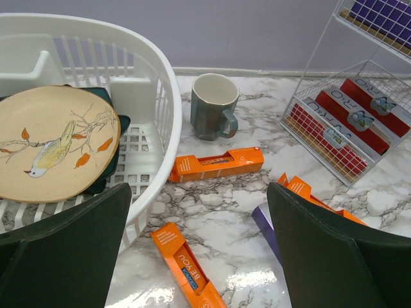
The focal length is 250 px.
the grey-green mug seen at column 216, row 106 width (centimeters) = 7.8
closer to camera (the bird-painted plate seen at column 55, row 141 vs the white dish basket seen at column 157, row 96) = bird-painted plate
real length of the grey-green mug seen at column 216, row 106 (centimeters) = 12.4
